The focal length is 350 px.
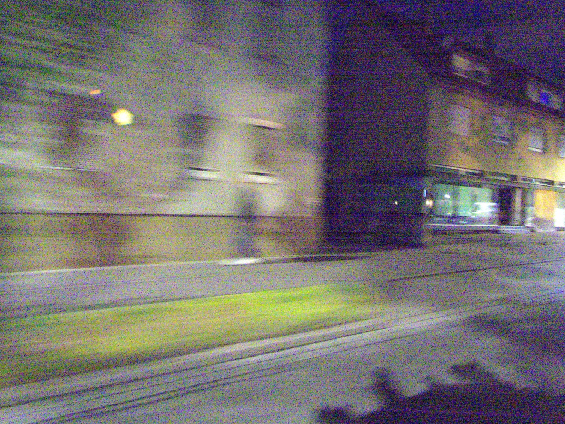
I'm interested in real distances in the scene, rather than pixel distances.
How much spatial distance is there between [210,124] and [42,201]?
12.1ft

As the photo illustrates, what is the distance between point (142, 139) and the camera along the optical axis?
7647 millimetres

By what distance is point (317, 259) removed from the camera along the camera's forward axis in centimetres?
848

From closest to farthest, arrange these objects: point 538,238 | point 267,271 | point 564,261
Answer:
1. point 267,271
2. point 564,261
3. point 538,238

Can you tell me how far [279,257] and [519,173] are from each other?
19.3 metres

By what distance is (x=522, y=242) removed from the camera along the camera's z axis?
43.0 feet

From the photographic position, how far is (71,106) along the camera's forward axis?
23.4 feet

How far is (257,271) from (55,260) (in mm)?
3872

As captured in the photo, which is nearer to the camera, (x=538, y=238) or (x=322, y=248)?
(x=322, y=248)

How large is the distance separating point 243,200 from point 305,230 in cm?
228

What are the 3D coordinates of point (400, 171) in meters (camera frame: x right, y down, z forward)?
(5.92, -1.95, 17.14)

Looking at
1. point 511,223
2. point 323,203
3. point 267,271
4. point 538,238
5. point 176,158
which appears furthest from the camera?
point 323,203

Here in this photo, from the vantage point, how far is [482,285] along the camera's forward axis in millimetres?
6482

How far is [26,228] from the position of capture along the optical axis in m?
3.49

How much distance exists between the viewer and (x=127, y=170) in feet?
24.7

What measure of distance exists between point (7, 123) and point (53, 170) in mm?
3620

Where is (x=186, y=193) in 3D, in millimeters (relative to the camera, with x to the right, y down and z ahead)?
(-2196, -399, 8120)

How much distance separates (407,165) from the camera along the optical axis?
1787cm

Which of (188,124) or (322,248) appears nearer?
(188,124)

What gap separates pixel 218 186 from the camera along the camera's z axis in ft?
27.6

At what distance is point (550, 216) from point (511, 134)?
7.58 meters

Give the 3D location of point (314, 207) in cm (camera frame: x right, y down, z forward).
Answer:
(89, -12, 968)

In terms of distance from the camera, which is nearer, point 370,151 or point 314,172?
point 314,172
